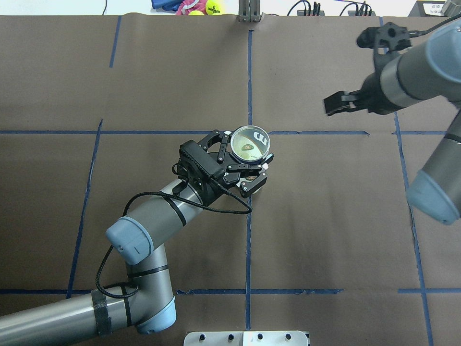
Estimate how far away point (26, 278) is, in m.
0.759
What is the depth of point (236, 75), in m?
0.966
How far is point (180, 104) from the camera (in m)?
0.930
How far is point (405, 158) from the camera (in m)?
0.872
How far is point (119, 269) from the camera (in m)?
0.767
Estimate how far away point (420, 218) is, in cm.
82.0
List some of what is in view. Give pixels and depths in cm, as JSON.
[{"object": "yellow tennis ball on desk", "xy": [213, 7], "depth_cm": 111.9}, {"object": "pink cloth", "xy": [201, 6], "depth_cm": 114.8}, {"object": "blue cloth", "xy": [174, 5], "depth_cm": 117.5}, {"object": "aluminium frame post", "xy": [249, 11], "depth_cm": 99.4}]
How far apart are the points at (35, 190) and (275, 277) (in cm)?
62.3
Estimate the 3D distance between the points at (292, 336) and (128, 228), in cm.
41.9
